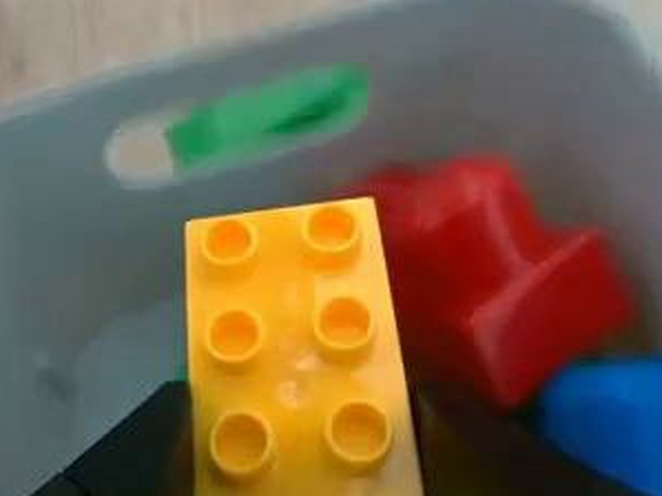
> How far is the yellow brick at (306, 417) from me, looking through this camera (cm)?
9.8 centimetres
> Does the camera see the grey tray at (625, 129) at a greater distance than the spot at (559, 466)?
yep
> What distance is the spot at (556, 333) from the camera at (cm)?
13.3 centimetres
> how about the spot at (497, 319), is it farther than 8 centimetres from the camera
yep
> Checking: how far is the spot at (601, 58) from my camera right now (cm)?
13.9 centimetres
